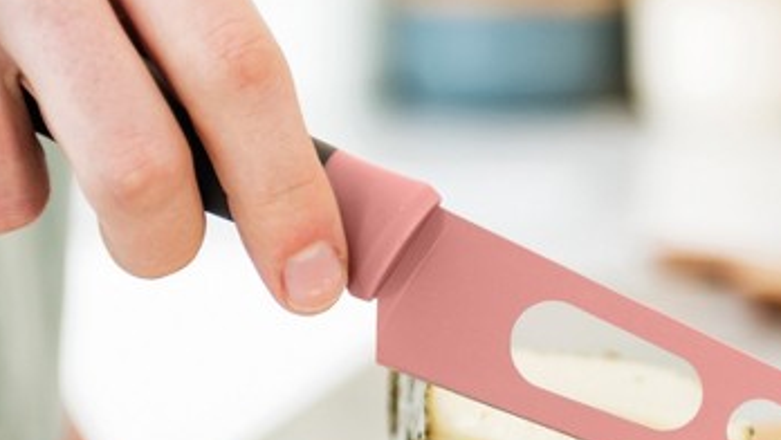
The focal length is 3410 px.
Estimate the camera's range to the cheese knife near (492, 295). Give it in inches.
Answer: 27.8 in
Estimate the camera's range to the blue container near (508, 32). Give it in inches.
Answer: 79.6 in
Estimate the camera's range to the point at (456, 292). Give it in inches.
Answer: 27.7 in
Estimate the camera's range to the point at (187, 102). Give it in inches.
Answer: 26.0 in
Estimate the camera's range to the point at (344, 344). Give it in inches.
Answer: 52.4 in
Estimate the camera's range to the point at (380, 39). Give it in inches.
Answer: 81.0 in
